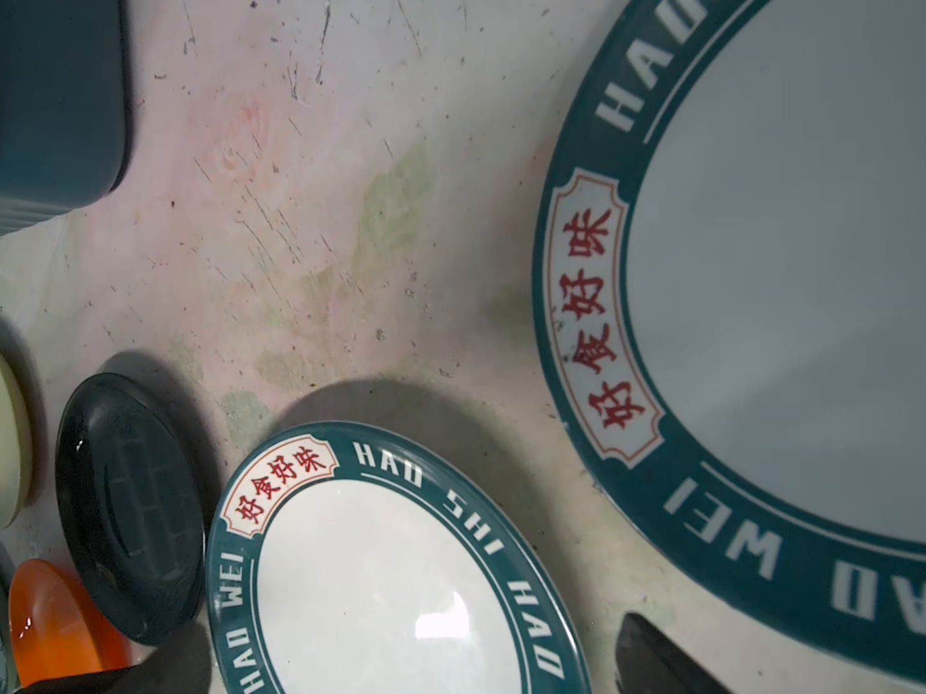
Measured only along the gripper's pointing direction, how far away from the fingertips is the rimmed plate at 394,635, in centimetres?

5.9

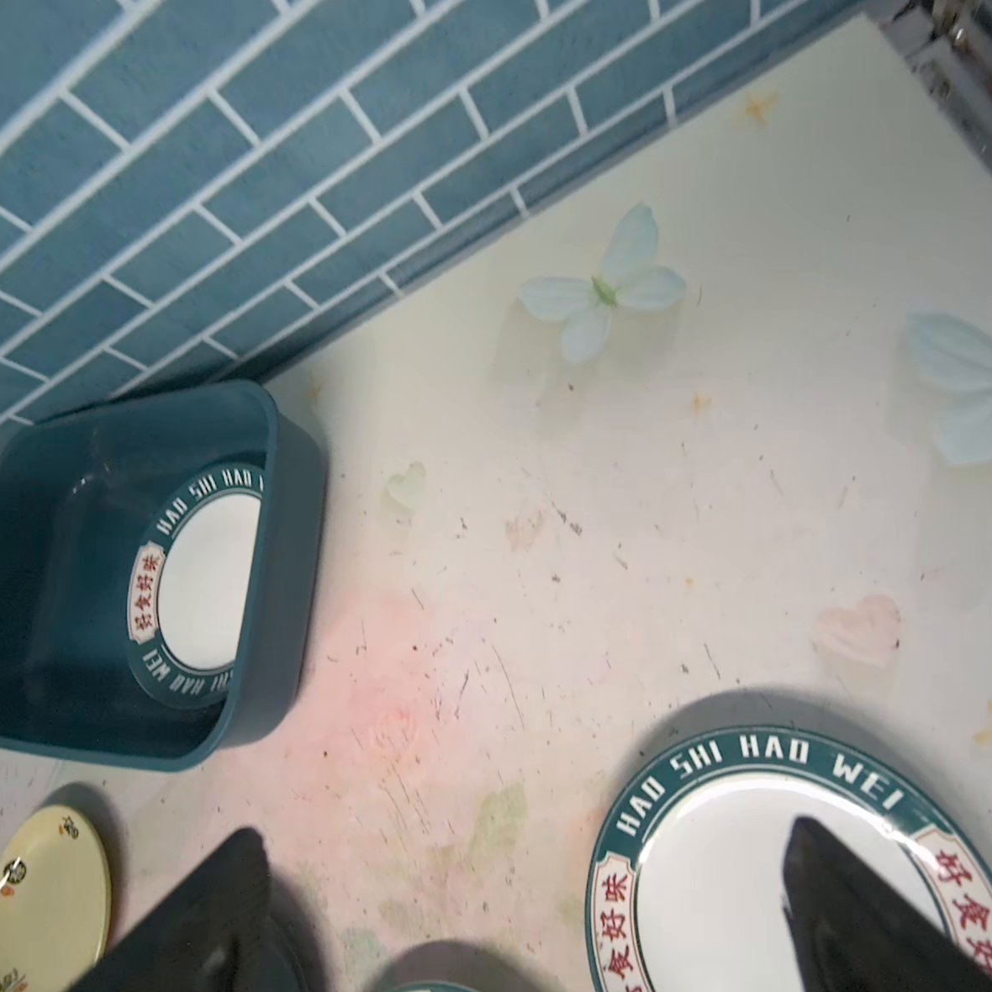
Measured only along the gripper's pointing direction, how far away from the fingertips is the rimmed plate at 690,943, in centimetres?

10.5

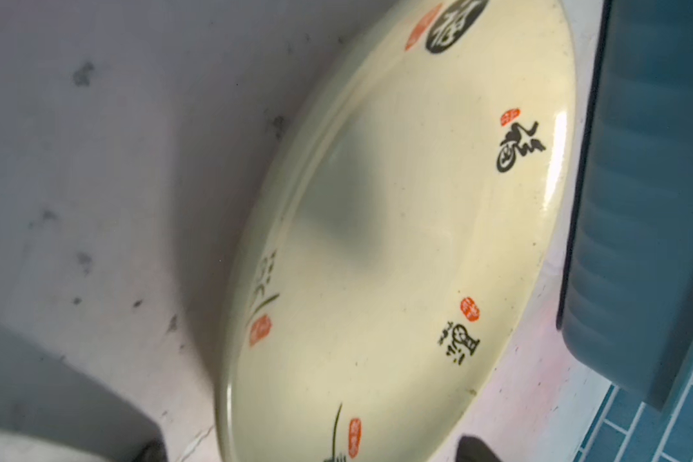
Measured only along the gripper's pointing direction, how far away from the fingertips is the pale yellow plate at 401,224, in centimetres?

4.4

